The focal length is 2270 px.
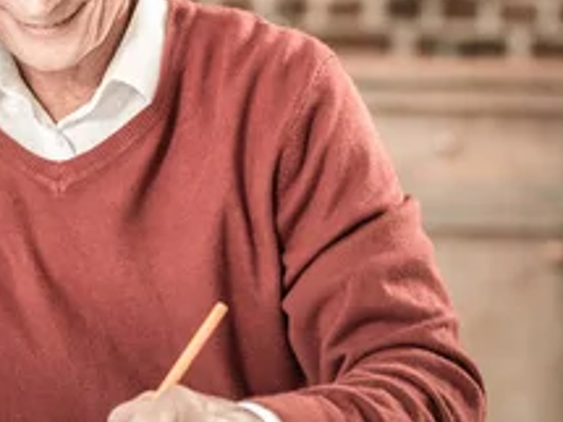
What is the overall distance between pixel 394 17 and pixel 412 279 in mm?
2977

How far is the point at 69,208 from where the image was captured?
212cm

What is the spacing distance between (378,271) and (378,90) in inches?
89.9

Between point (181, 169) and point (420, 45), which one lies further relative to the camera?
point (420, 45)

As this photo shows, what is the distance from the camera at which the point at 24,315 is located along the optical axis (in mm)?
2121

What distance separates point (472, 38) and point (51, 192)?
295cm

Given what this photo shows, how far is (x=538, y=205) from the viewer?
168 inches

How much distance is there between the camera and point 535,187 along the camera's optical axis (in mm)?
4281

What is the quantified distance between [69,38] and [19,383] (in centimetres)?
33

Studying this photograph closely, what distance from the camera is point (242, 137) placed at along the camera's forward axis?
2150 millimetres

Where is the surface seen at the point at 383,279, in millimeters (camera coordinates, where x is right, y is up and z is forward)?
(90, -60, 2025)

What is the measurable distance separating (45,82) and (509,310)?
225 centimetres

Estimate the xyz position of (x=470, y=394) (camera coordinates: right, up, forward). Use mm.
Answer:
(162, -157, 1975)

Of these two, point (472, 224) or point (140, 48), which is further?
point (472, 224)

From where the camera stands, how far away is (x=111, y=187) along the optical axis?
212 centimetres

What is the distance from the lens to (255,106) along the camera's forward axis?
2.15 metres

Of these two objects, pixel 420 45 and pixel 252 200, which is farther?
pixel 420 45

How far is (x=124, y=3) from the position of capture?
7.02ft

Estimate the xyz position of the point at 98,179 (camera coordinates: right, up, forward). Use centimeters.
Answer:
(-17, 3, 212)

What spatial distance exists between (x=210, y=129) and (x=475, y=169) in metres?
2.20

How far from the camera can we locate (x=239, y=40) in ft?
7.23
